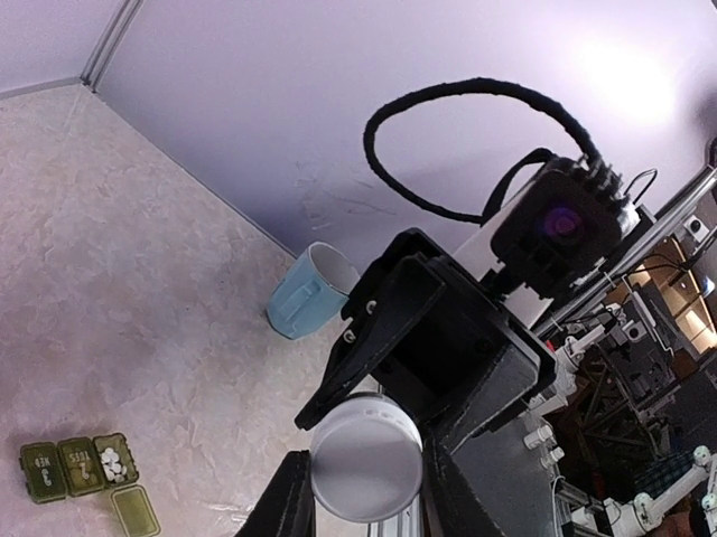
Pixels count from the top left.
**Question:** depth check: the loose green lid at (134, 512) beyond the point at (659, 151)?
**Answer:** no

**Question:** Camera distance of the point at (429, 366), in cm? A rough figure will do. Tell me briefly.
**Answer:** About 19 centimeters.

**Question:** Say whether the point at (610, 178) is located less than 5 centimeters from the camera that shot this.
**Answer:** no

**Question:** How much extra distance from the camera does the point at (93, 250) have compared with the point at (376, 359), in cm? A rough figure will do. Tell me briefly.
**Answer:** It's 23 centimeters farther away.

**Question:** Camera-to-point at (360, 488) range, in cm? A rough figure will do. Tell me briefly.
**Answer:** Maybe 8 centimeters.

**Question:** Let me know the depth of the point at (652, 182). Give it in cm. A rough figure will do. Tell me briefly.
**Answer:** The depth is 60 centimeters.

**Question:** How far is it from the point at (360, 488) over to the point at (652, 182), in cm? A rough figure will do. Tell me briefly.
**Answer:** Close to 80 centimeters.

